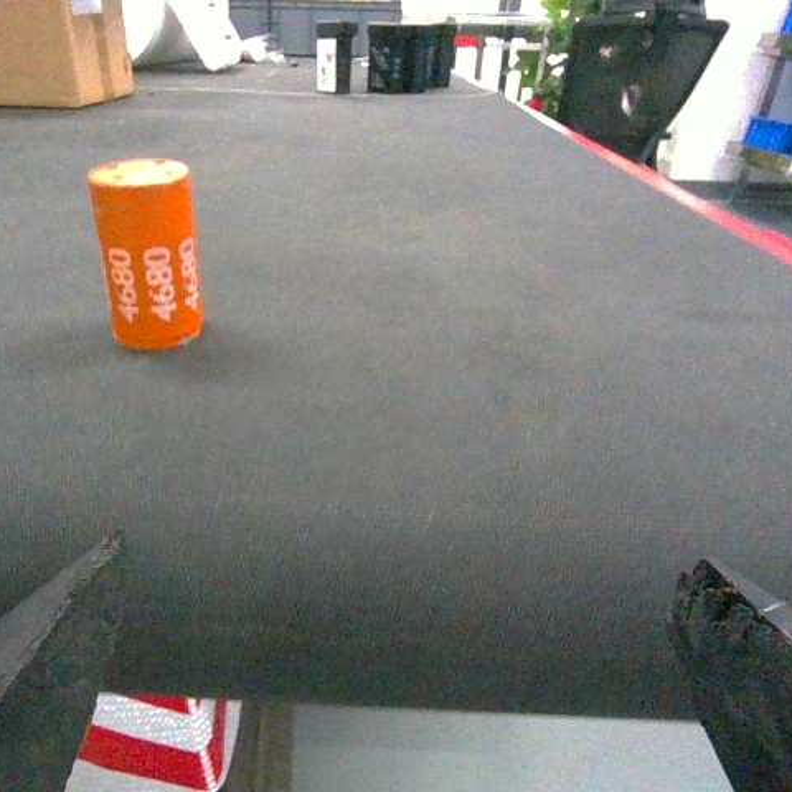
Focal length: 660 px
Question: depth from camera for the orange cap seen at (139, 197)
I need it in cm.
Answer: 28.2 cm, roughly.

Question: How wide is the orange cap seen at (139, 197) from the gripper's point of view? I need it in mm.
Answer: Roughly 42 mm.

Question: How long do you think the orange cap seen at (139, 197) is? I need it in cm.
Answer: I make the orange cap seen at (139, 197) about 8.7 cm.

